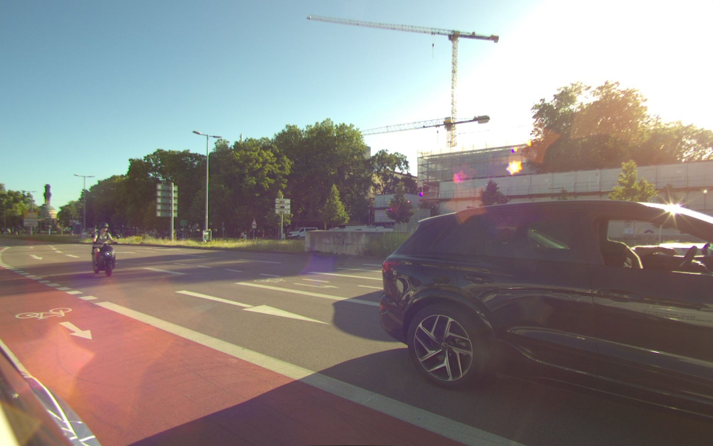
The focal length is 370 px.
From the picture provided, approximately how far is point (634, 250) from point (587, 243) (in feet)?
3.01

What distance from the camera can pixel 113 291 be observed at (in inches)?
351

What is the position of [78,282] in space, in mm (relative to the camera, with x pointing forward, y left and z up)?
(10650, 7818, -1692)

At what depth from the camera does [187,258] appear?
62.1 feet

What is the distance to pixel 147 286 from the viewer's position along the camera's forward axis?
965 cm

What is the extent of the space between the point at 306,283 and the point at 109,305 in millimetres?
4327

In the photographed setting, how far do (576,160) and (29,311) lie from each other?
59231mm

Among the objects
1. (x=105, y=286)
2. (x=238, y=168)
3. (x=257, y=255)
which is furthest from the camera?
(x=238, y=168)

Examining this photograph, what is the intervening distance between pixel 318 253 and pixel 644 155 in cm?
5353

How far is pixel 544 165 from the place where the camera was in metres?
58.5

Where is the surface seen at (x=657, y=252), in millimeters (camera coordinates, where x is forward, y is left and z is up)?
(3674, -3044, -295)

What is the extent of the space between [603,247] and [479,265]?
0.89 m

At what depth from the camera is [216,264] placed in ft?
51.1

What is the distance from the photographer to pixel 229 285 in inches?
380

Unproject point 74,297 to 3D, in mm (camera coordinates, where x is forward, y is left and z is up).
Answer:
(8228, 6130, -1630)

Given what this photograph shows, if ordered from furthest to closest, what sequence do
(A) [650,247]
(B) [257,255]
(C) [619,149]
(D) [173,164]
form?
(D) [173,164] → (C) [619,149] → (B) [257,255] → (A) [650,247]

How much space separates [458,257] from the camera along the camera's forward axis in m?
3.38

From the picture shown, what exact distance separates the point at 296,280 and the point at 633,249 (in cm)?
804

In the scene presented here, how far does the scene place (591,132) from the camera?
156 feet

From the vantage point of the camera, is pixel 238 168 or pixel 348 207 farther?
pixel 348 207

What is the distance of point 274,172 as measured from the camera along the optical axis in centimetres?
6673

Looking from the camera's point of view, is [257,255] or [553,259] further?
[257,255]

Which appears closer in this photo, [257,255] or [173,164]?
[257,255]
